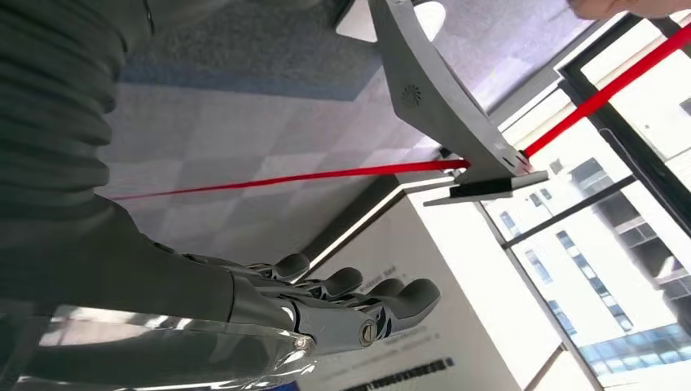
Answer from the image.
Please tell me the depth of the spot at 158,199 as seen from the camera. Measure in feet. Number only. 7.2
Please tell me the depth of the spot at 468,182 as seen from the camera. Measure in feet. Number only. 4.0
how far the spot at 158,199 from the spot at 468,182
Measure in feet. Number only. 6.2
